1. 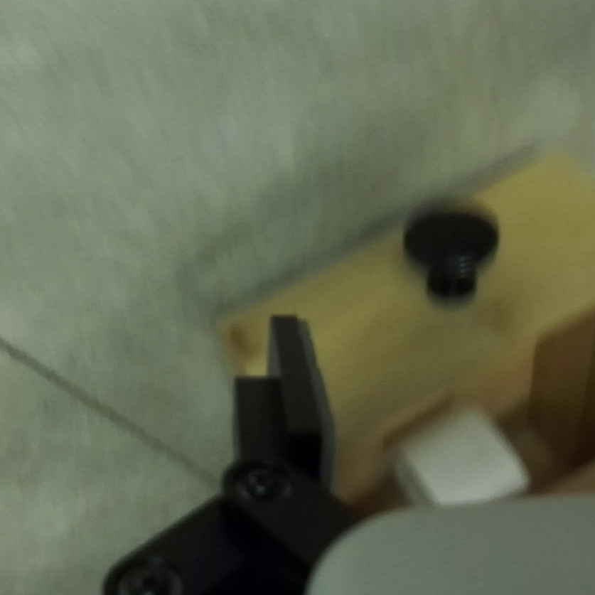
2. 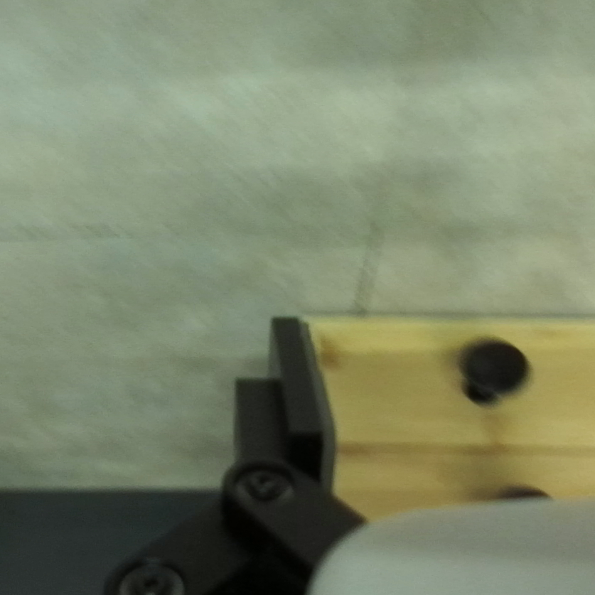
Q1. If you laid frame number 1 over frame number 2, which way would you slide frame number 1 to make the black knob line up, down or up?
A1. down

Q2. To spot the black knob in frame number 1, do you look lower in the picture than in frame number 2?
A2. no

